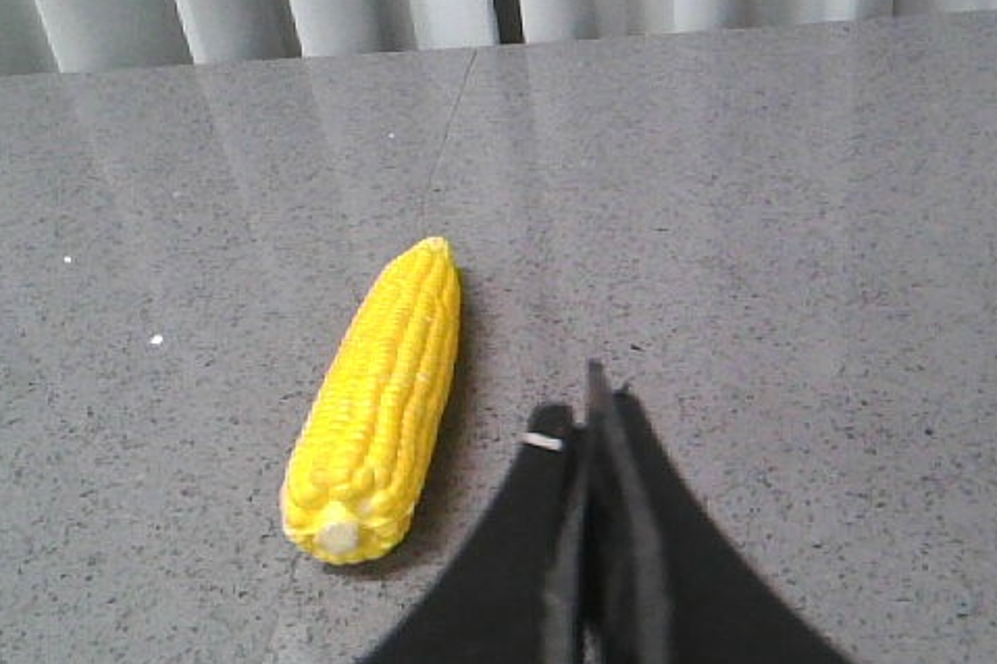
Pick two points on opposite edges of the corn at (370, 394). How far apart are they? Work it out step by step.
Physical span ~ 4.5 cm
Edges: (324, 379), (438, 418)
Span in pixels = sqrt((438 - 324)**2 + (418 - 379)**2) = 120 px
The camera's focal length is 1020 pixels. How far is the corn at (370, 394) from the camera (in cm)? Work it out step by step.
Depth = focal length * physical span / span in pixels = 1020 * 4.5 / 120 = 38.2 cm
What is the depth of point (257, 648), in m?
0.345
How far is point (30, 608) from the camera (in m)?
0.365
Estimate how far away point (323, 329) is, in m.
0.490
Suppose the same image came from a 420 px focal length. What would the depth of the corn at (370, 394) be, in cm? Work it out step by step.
Depth = focal length * physical span / span in pixels = 420 * 4.5 / 120 = 15.8 cm
